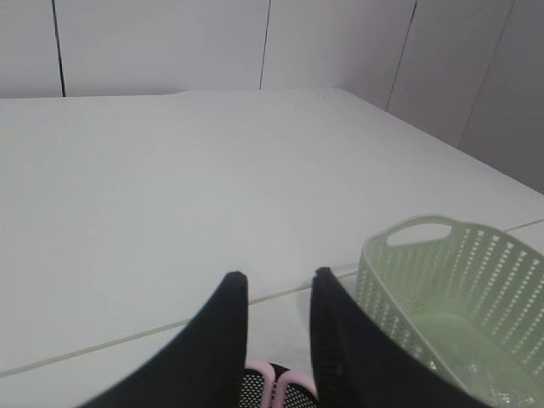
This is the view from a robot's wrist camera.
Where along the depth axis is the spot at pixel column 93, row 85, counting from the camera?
approximately 0.796 metres
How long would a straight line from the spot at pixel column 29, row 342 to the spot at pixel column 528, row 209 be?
approximately 0.618 metres
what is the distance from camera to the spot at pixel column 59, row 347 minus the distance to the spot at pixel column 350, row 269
approximately -0.121 metres
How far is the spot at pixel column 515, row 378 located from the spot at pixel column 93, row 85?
approximately 0.785 metres
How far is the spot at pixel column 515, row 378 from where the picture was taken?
approximately 0.335 metres
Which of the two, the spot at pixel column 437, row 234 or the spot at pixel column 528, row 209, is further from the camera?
the spot at pixel column 528, row 209
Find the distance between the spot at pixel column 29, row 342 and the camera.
approximately 0.308 metres
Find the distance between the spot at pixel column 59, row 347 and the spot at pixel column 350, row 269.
approximately 0.267 metres
